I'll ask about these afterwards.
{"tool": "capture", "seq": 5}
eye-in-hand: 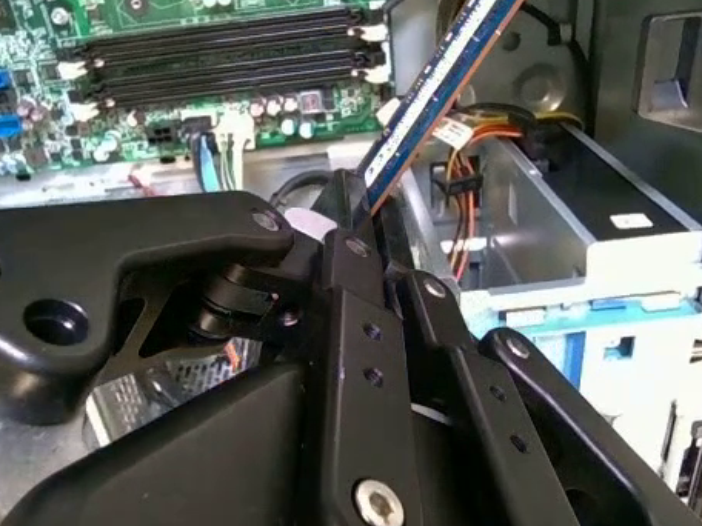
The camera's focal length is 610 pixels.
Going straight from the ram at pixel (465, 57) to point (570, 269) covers 11.7 centimeters.
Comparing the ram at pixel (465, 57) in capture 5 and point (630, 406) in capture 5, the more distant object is point (630, 406) in capture 5.
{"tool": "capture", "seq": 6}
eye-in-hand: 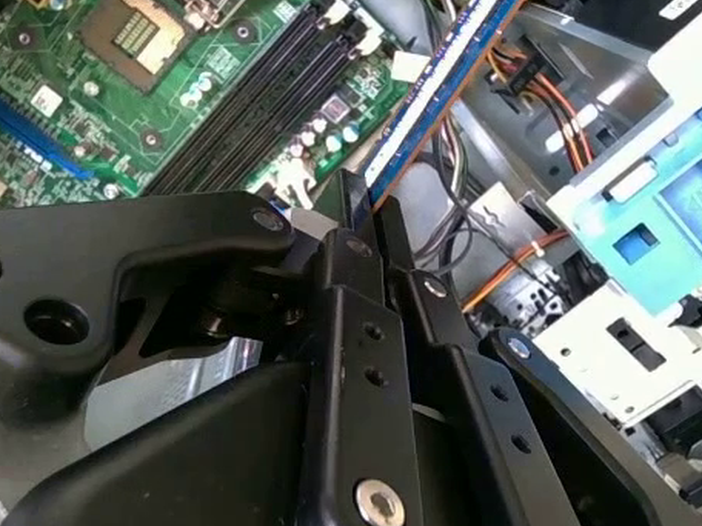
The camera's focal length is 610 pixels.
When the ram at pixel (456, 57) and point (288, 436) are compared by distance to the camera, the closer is point (288, 436).
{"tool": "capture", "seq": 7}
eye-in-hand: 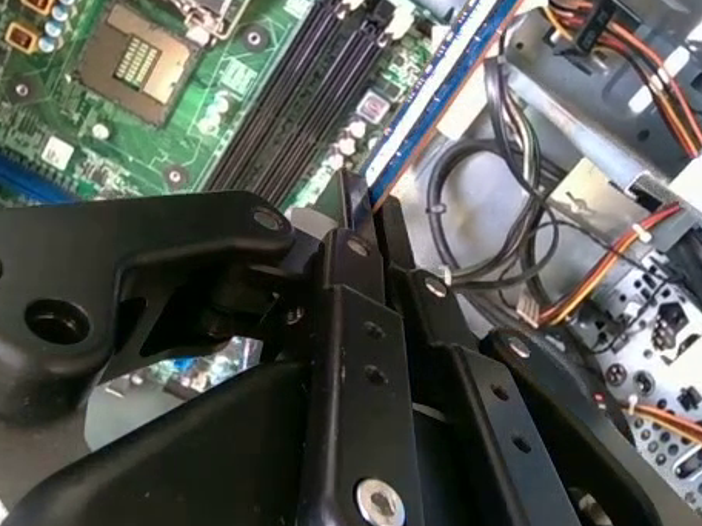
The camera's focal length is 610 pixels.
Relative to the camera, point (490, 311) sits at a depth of 27.6 centimeters.
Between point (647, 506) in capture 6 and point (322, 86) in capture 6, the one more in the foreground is point (647, 506) in capture 6.
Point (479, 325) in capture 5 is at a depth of 22.2 centimeters.
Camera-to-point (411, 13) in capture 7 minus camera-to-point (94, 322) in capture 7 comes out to 17.2 centimeters.
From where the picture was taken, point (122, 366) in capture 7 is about 9.3 centimeters away.
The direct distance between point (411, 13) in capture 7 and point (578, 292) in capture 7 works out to 13.6 centimeters.
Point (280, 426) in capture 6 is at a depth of 7.7 centimeters.
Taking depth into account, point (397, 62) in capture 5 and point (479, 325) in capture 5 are 16.3 centimeters apart.
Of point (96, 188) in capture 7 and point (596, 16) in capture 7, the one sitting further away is point (96, 188) in capture 7.
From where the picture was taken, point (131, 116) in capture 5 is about 31.0 centimeters away.
